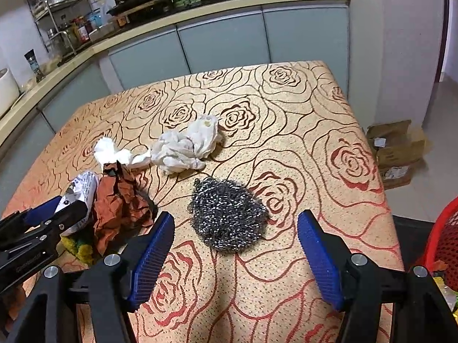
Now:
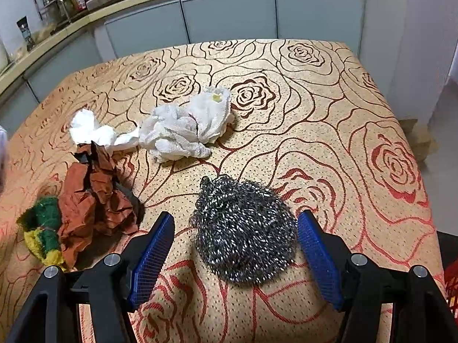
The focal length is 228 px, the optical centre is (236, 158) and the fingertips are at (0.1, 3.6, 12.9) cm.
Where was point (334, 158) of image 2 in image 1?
[298, 161]
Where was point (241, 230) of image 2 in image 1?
[224, 217]
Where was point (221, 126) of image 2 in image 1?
[211, 145]
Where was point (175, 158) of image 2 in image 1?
[179, 170]
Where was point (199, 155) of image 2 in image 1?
[196, 167]
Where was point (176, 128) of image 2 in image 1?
[177, 148]
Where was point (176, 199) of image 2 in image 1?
[180, 199]
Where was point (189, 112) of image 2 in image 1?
[187, 136]
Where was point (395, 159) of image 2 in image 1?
[352, 157]
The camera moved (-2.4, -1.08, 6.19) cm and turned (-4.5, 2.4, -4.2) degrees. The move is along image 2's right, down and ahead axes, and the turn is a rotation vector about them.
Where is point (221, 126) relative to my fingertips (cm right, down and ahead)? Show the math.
In image 1: (211, 145)
Lens distortion: small
With the camera's turn undone = (211, 145) rotated by (4.5, -2.4, 4.2) degrees = (203, 125)
Parallax in x = 203 - 221 = -18 px
Pixels from centre = 203 - 236 = -33 px
Depth = (focal length × move right - pixels from centre × move ahead) / parallax = (228 × (-2.4) - (-33) × 6.19) / (-18) = (-547.2 - (-204.27)) / (-18) = -342.93 / (-18) = 19.1 cm
Right of the camera = (x - centre x) × depth / focal length = (221 - 236) × 19.1 / 228 = -1.3 cm
Down from the camera = (y - centre y) × depth / focal length = (126 - 158) × 19.1 / 228 = -2.7 cm
Offset = (right, down, depth) - fingertips = (-1.3, -2.7, 19.1) - (0.1, 3.6, 12.9) = (-1.4, -6.3, 6.2) cm
Between the fingers? no
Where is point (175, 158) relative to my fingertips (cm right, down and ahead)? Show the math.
In image 1: (179, 170)
Lens distortion: small
With the camera's turn undone = (179, 170) rotated by (4.5, -2.4, 4.2) degrees = (169, 148)
Parallax in y = 148 - 158 = -10 px
Pixels from centre = 148 - 158 = -10 px
Depth = (focal length × move down - pixels from centre × move ahead) / parallax = (228 × (-1.08) - (-10) × 6.19) / (-10) = (-246.24 - (-61.9)) / (-10) = -184.34 / (-10) = 18.4 cm
Right of the camera = (x - centre x) × depth / focal length = (175 - 236) × 18.4 / 228 = -4.9 cm
Down from the camera = (y - centre y) × depth / focal length = (158 - 158) × 18.4 / 228 = 0.0 cm
Offset = (right, down, depth) - fingertips = (-4.9, 0.0, 18.4) - (0.1, 3.6, 12.9) = (-5.0, -3.6, 5.5) cm
Between the fingers? no
